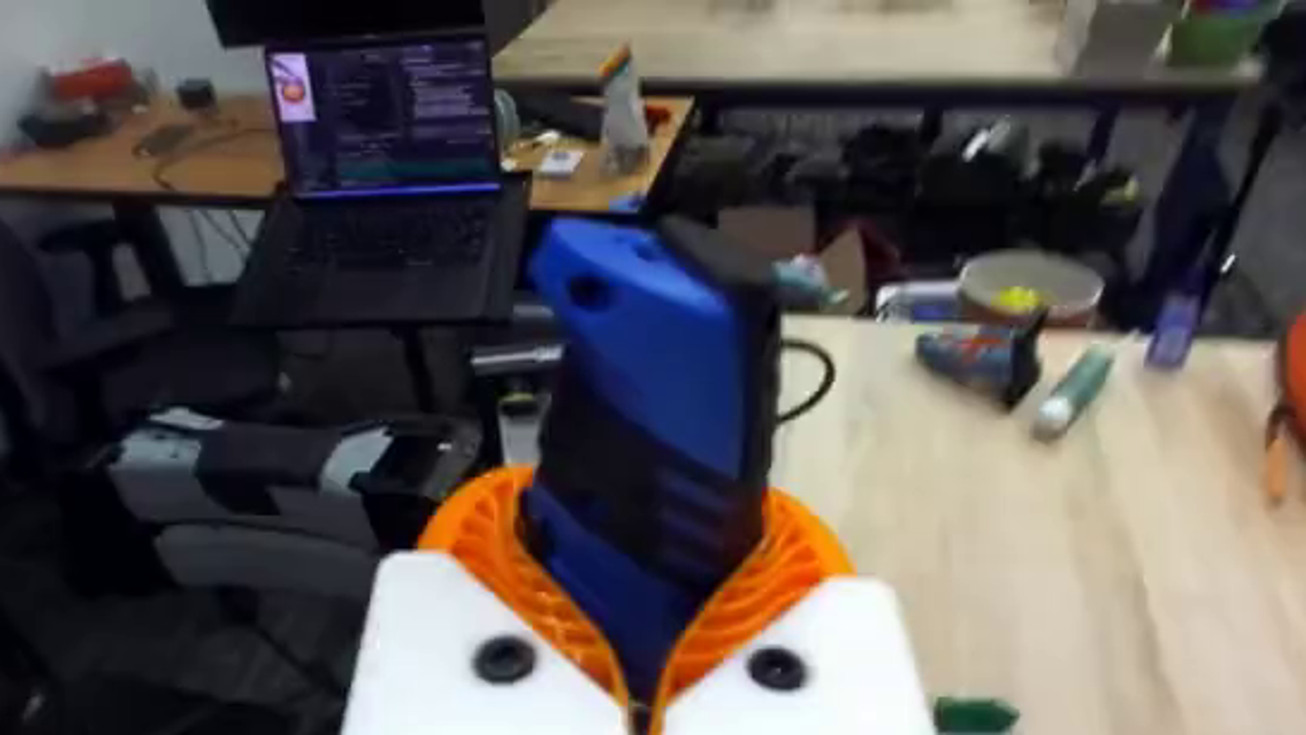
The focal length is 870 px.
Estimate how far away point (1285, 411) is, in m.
0.792
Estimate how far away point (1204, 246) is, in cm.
205.8
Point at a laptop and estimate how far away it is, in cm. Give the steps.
Pixel: (387, 246)
Edges: (285, 181), (526, 181)
Span in the image = 526 - 285 = 241 px
True span ≈ 33.6 cm
Distance from the camera = focal length * true span / span in the image = 870 * 33.6 / 241 = 121.3 cm
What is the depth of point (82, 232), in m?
1.886
